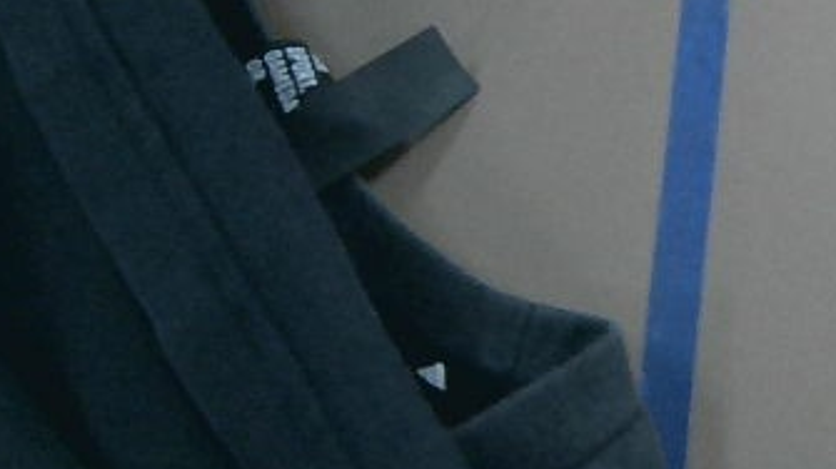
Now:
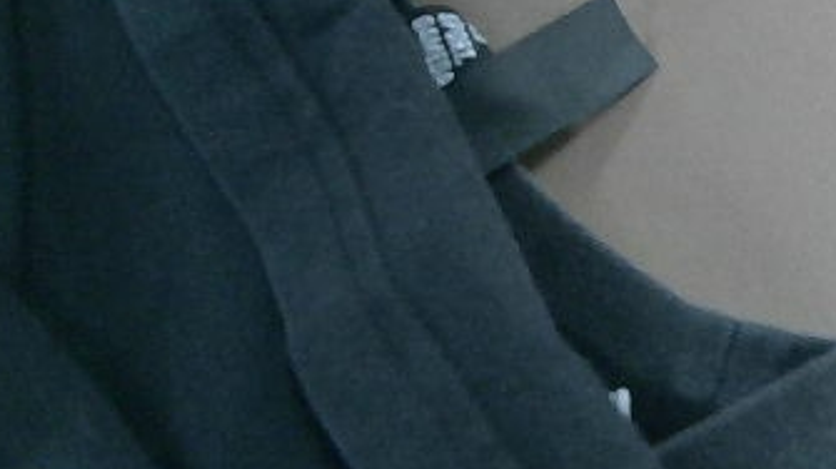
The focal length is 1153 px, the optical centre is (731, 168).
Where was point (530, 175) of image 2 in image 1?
[366, 185]
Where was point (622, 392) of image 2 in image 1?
[438, 366]
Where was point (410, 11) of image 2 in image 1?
[262, 47]
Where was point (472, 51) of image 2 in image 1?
[315, 80]
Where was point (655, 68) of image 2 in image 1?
[475, 89]
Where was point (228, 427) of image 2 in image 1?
[109, 400]
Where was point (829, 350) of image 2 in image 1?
[604, 334]
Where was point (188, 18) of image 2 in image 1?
[65, 61]
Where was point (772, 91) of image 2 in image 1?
[571, 105]
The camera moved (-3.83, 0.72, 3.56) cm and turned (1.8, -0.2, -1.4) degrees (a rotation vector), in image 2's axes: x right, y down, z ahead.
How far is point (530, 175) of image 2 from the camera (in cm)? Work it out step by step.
In image 1: (366, 185)
Lens distortion: small
Corrected for the turn = (366, 185) rotated by (-1.8, 0.2, 1.4) degrees = (369, 212)
Disparity in x = 369 − 530 = -161 px
Pixels from centre = 369 − 731 = -362 px
Depth = (focal length × move right − pixels from centre × move ahead) ÷ disparity = (1153 × (-3.83) − (-362) × 3.56) ÷ (-161) = (-4415.99 − (-1288.72)) ÷ (-161) = -3127.27 ÷ (-161) = 19.4 cm
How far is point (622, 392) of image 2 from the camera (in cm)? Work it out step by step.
In image 1: (438, 366)
Lens distortion: small
Corrected for the turn = (438, 366) rotated by (-1.8, 0.2, 1.4) degrees = (435, 396)
Disparity in x = 435 − 622 = -187 px
Pixels from centre = 435 − 731 = -296 px
Depth = (focal length × move right − pixels from centre × move ahead) ÷ disparity = (1153 × (-3.83) − (-296) × 3.56) ÷ (-187) = (-4415.99 − (-1053.76)) ÷ (-187) = -3362.23 ÷ (-187) = 18.0 cm
